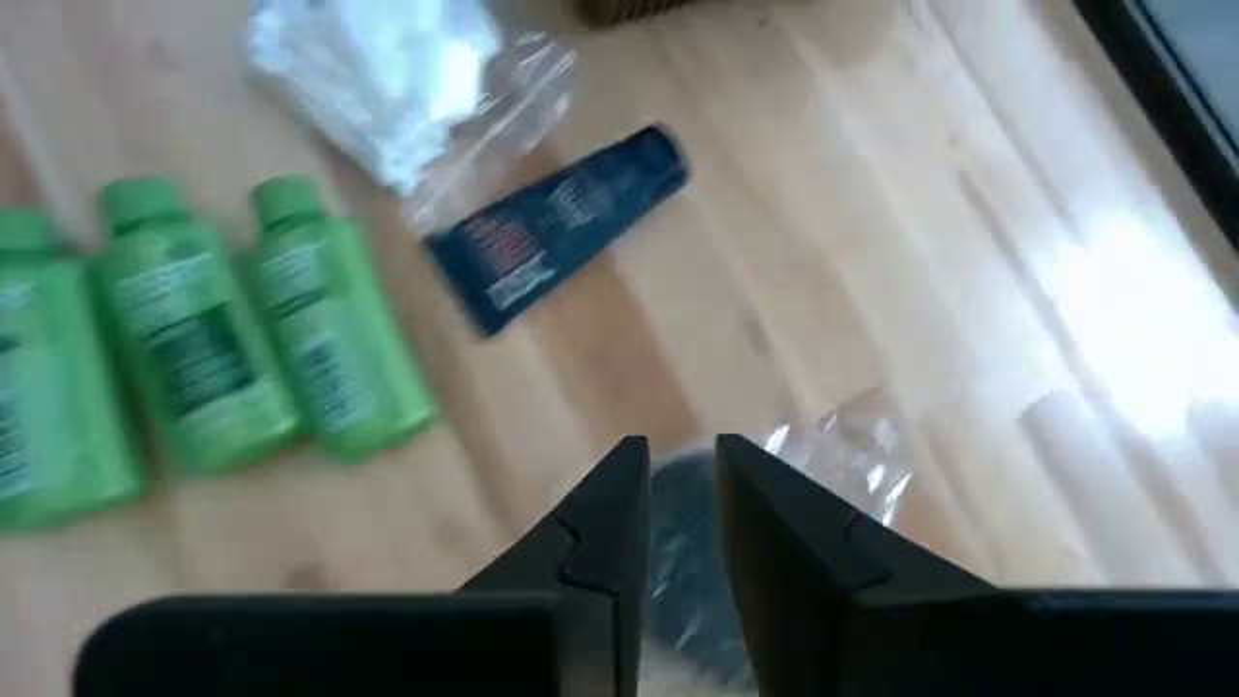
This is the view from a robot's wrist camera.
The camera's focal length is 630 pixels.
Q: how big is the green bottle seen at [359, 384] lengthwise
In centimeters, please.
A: 9.9cm.
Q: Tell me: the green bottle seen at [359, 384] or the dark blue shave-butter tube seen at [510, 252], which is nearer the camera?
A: The green bottle.
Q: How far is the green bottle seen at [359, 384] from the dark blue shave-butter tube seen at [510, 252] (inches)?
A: 2.9in.
